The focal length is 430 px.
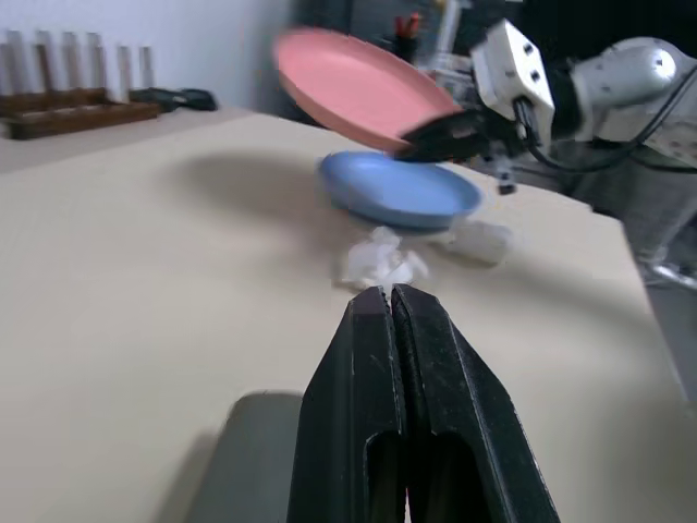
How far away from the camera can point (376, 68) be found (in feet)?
1.588

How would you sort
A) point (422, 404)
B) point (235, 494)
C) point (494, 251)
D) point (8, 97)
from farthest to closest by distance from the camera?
point (8, 97)
point (494, 251)
point (235, 494)
point (422, 404)

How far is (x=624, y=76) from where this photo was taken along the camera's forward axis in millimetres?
297

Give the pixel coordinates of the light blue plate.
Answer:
(401, 186)

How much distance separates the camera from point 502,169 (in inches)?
12.47

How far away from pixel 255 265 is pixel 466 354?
0.919 feet

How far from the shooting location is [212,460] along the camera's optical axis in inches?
6.10

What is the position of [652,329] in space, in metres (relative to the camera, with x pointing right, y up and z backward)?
(0.252, -0.056, -0.355)

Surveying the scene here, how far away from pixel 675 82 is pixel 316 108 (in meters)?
0.255

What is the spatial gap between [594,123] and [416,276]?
0.175m

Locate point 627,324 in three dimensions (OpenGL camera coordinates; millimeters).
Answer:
(231, -52, -355)

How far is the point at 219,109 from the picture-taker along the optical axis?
77.4 centimetres

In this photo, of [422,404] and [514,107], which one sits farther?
[514,107]

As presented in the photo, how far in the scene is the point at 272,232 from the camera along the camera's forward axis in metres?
0.383

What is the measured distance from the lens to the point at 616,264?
457 millimetres

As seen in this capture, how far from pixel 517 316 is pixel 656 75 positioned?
19.3 centimetres

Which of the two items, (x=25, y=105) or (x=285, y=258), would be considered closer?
(x=285, y=258)

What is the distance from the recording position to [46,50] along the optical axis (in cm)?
61.1
